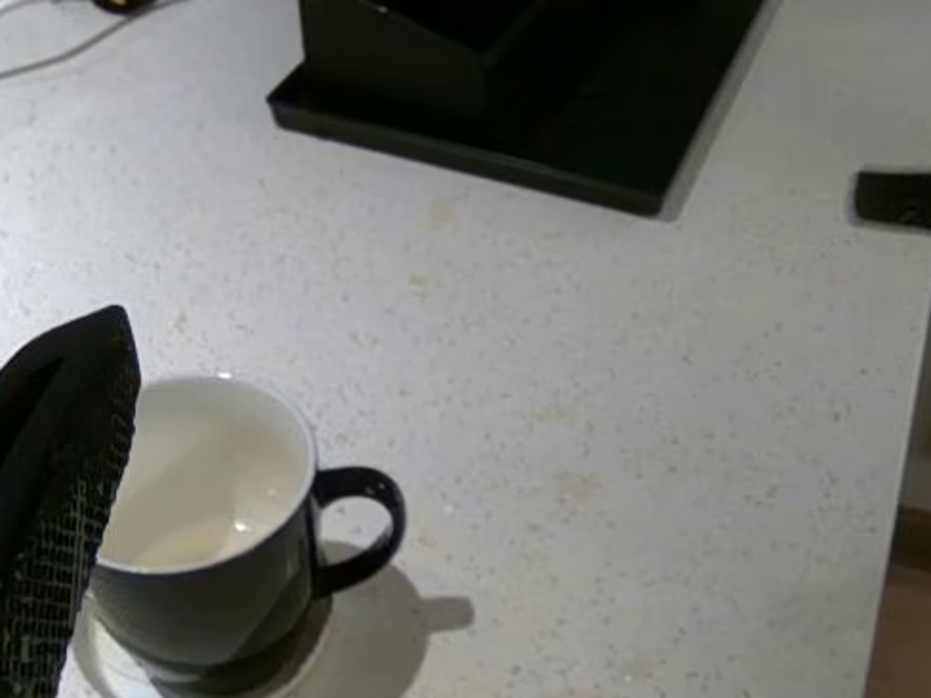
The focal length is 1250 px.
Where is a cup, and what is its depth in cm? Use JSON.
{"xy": [214, 576], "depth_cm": 39.9}
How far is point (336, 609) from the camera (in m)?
0.50
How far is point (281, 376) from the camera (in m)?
0.59
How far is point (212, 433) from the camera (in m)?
0.44
